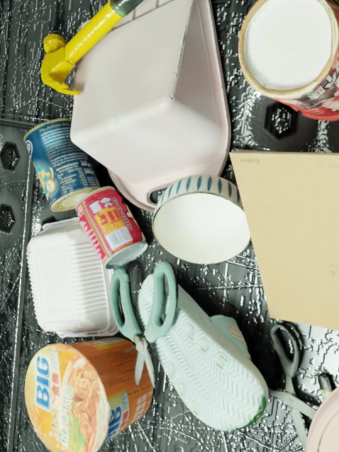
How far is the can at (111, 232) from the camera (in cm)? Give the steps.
Opposite edges: (91, 191), (130, 261)
Real size parallel to the image plane ≈ 10.7 cm
Apparent size = √((130 − 91)² + (261 − 191)²) = 80 px
Focal length ≈ 650 px
Depth = focal length × real size / apparent size = 650 × 10.7 / 80 = 86.9 cm
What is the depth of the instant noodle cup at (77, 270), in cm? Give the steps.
Opposite edges: (73, 217), (73, 337)
Real size parallel to the image plane ≈ 17.1 cm
Apparent size = 337 − 217 = 120 px
Depth = focal length × real size / apparent size = 650 × 17.1 / 120 = 92.6 cm
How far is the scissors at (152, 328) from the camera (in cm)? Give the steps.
Opposite edges: (121, 267), (138, 383)
Real size parallel to the image plane ≈ 14.9 cm
Apparent size = √((138 − 121)² + (383 − 267)²) = 117 px
Depth = focal length × real size / apparent size = 650 × 14.9 / 117 = 82.8 cm
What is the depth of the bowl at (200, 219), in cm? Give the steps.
Opposite edges: (151, 224), (248, 225)
Real size parallel to the image plane ≈ 11.4 cm
Apparent size = √((248 − 151)² + (225 − 224)²) = 97 px
Depth = focal length × real size / apparent size = 650 × 11.4 / 97 = 76.4 cm
